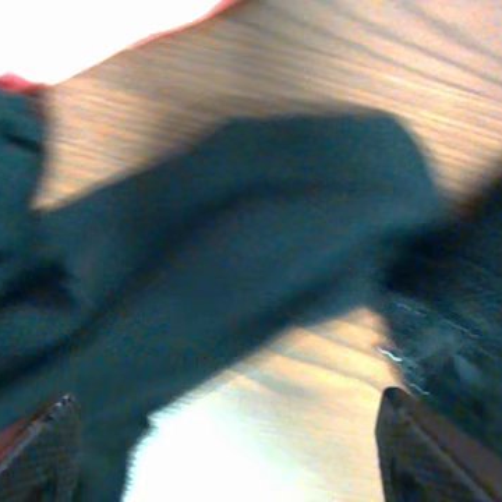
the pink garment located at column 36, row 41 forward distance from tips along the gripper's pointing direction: 0.180 m
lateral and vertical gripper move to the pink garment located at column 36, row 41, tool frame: left by 0.091 m, up by 0.068 m
